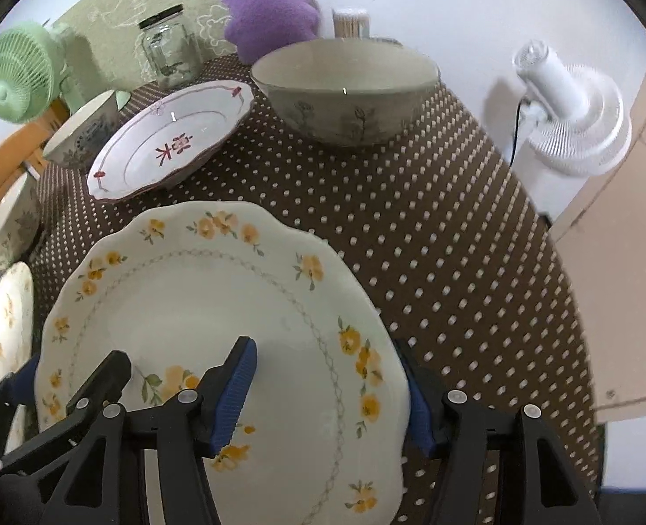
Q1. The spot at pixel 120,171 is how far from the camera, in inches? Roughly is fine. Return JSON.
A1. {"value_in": 8}

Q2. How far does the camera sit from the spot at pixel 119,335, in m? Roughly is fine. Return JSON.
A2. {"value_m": 0.13}

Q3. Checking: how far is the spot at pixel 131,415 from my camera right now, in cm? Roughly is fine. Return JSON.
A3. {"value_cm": 6}

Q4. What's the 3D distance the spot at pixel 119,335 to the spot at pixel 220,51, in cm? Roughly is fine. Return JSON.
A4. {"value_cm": 51}

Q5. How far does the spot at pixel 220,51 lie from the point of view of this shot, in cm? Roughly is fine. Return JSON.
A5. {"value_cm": 37}

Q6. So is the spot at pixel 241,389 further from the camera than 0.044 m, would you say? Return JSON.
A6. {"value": true}

